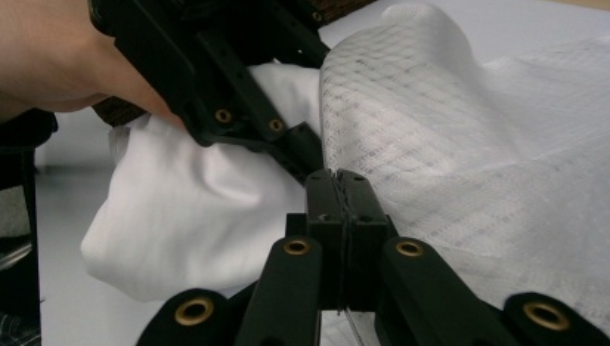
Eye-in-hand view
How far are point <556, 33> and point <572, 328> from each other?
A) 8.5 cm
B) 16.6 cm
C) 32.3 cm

C

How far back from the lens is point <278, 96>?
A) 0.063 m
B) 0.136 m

B

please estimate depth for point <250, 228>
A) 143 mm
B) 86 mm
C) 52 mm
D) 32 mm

A

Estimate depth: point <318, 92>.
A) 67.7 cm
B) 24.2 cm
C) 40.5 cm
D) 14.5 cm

D

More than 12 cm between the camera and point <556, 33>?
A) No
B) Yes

B

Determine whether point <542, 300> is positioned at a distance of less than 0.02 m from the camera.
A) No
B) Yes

A

